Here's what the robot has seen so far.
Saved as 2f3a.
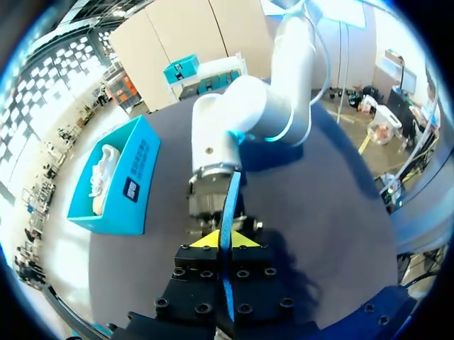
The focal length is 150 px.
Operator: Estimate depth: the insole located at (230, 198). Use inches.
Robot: approx. 4.5 inches
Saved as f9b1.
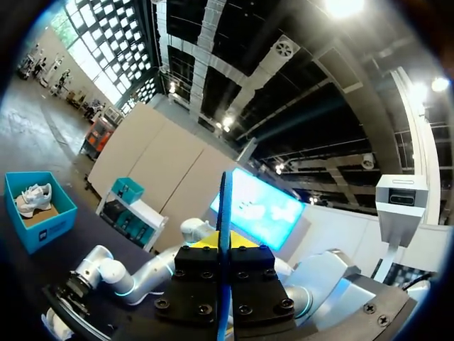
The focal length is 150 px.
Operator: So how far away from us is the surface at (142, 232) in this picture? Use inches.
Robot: approx. 56.8 inches
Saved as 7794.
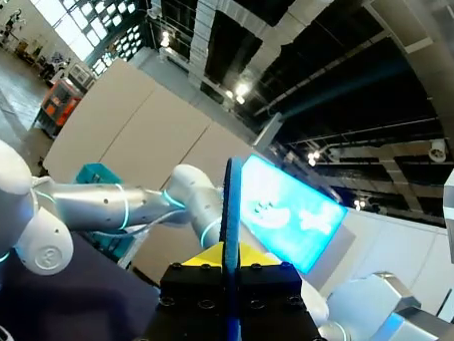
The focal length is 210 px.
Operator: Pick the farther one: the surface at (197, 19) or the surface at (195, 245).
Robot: the surface at (197, 19)
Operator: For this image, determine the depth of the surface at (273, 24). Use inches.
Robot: approx. 174.8 inches
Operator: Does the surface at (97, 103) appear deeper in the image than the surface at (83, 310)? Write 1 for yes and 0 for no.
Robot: 1
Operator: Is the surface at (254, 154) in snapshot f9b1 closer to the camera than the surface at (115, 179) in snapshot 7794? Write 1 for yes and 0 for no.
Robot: 0
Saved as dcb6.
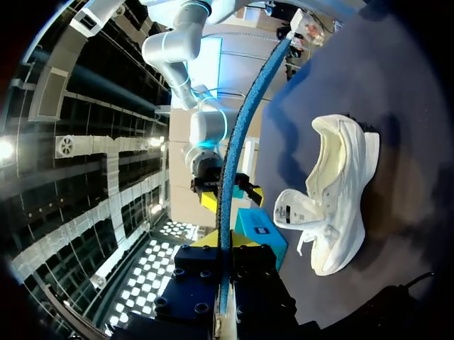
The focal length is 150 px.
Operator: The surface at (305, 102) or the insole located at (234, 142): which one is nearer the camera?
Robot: the insole located at (234, 142)
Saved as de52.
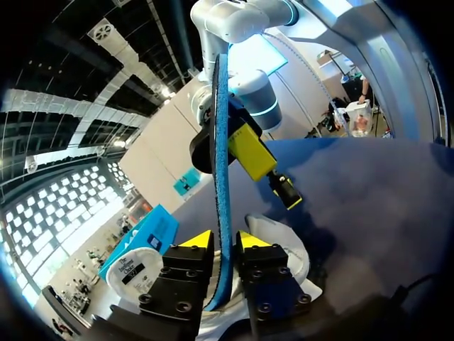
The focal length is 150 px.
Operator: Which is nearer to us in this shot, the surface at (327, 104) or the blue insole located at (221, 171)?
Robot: the blue insole located at (221, 171)
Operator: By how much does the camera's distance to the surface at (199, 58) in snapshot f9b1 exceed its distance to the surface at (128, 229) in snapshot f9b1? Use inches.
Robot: approx. 124.0 inches
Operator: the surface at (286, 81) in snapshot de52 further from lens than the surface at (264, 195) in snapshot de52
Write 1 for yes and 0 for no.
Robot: 1
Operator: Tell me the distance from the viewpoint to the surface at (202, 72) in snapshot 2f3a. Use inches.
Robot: approx. 44.5 inches
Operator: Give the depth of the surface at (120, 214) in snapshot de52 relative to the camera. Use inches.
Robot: approx. 219.9 inches
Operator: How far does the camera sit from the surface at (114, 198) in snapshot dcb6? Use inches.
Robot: approx. 174.5 inches
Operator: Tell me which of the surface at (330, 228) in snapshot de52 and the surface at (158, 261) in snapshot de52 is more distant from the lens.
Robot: the surface at (330, 228) in snapshot de52
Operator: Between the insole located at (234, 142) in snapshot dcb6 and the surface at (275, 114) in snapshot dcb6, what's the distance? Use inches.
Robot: approx. 29.7 inches
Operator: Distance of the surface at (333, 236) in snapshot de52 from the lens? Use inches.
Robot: approx. 6.1 inches
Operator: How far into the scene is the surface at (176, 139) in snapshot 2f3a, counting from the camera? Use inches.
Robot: approx. 20.5 inches
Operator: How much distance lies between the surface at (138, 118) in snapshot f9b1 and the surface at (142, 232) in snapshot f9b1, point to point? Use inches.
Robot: approx. 71.5 inches
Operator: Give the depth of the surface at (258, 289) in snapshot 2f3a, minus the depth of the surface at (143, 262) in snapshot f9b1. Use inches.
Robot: -24.8 inches
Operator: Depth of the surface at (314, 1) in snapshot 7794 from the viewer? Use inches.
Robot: approx. 122.9 inches
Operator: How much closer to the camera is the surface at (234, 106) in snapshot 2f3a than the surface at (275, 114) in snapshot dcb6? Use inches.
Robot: 19.3 inches
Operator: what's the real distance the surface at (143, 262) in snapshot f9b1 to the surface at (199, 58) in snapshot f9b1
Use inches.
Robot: approx. 250.6 inches
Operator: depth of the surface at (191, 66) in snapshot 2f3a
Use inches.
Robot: approx. 41.7 inches
